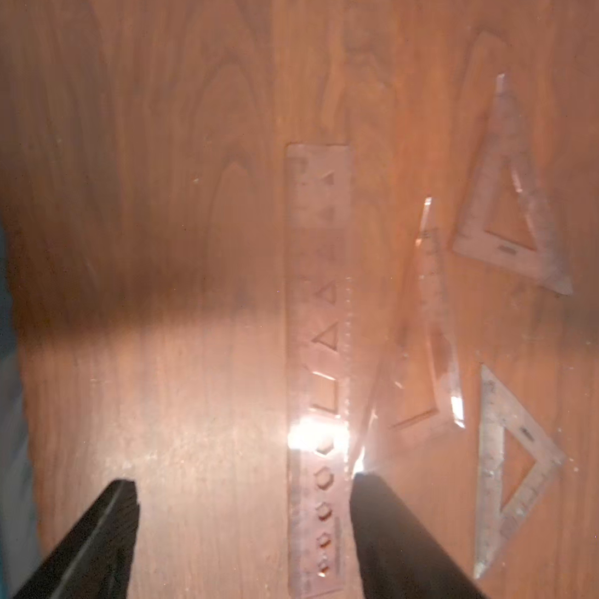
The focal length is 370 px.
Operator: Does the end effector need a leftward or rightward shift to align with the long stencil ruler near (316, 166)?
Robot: right
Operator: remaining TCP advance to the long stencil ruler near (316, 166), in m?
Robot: 0.111
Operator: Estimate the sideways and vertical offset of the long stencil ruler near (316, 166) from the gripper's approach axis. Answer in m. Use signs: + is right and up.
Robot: (0.031, 0.053)
